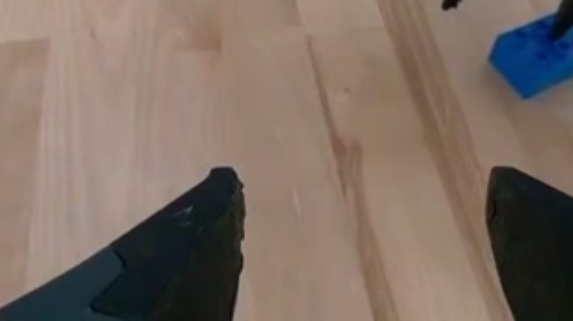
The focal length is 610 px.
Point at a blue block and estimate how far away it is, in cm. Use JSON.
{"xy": [538, 62], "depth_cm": 31.0}
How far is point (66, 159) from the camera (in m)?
0.283
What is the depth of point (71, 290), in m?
0.063
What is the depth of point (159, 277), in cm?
6.7
